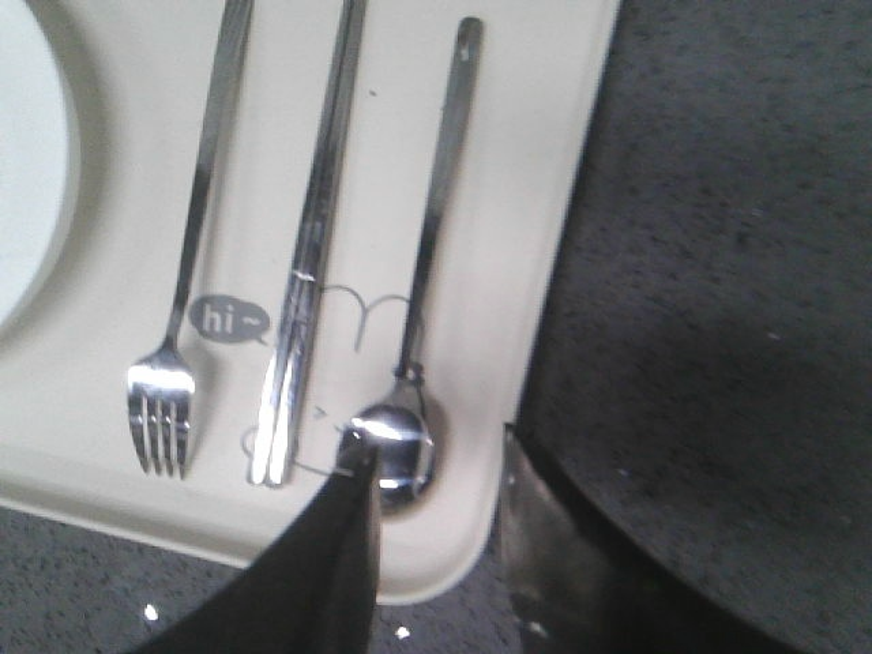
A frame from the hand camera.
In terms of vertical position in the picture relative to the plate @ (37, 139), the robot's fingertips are further down.
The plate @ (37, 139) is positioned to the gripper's left.
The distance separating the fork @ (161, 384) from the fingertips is 0.162m.
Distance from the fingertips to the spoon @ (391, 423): 0.129m.
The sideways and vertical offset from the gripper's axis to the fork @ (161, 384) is 0.101m left and 0.039m down.
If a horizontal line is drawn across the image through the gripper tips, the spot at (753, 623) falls below it.
